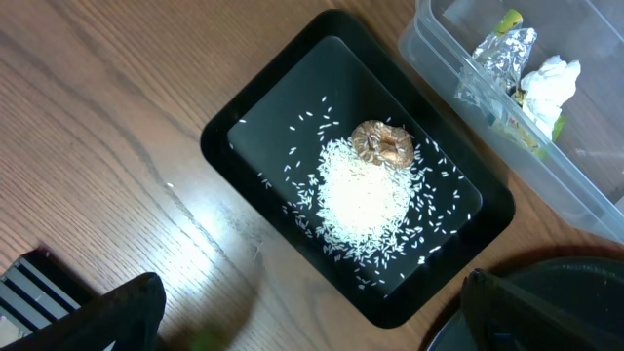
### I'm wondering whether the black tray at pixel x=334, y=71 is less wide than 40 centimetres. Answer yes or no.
yes

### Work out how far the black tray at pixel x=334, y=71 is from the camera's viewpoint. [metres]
0.322 metres

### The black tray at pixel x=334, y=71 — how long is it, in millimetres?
279 millimetres

